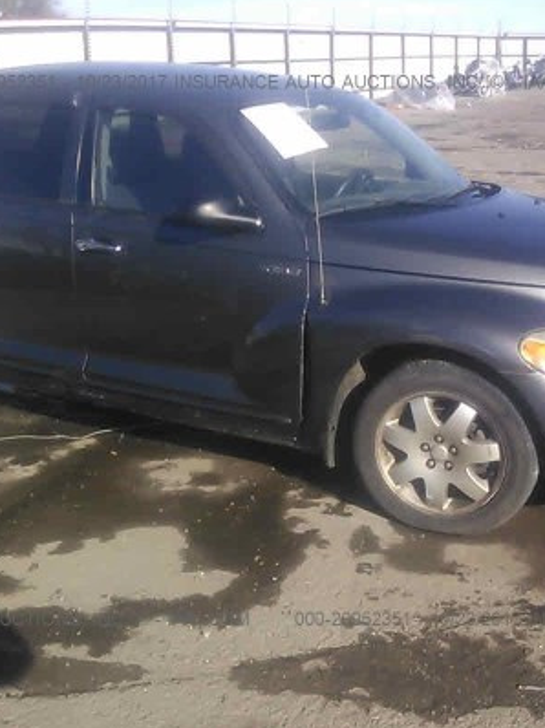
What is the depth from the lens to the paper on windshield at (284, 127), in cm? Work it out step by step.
Opposite edges: (241, 111), (328, 147)
True size across the line of sight ≈ 42.2 cm
Apparent size = √((328 − 241)² + (147 − 111)²) = 94 px
Focal length ≈ 1020 px
Depth = focal length × true size ÷ apparent size = 1020 × 42.2 ÷ 94 = 457.9 cm
